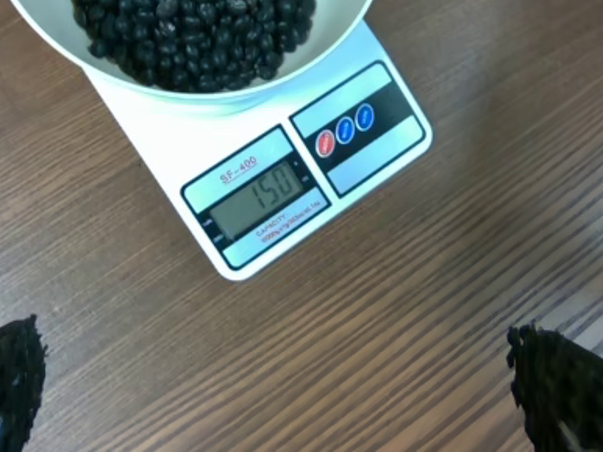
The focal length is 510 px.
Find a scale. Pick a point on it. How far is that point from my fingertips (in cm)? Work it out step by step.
Where the fingertips would meet: at (286, 351), depth ≈ 9.5 cm
Scale: at (263, 169), depth ≈ 28.4 cm
Forward = object depth − fingertip depth = 28.4 − 9.5 = 18.9 cm
Right of the fingertips ≈ -1.5 cm
Down from the fingertips ≈ -3.5 cm
Total distance = √(forward² + right² + down²) = √(18.9² + (-1.5)² + (-3.5)²) = 19.3 cm
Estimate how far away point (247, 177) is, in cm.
28.1
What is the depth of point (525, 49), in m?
0.343
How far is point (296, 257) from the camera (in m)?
0.300
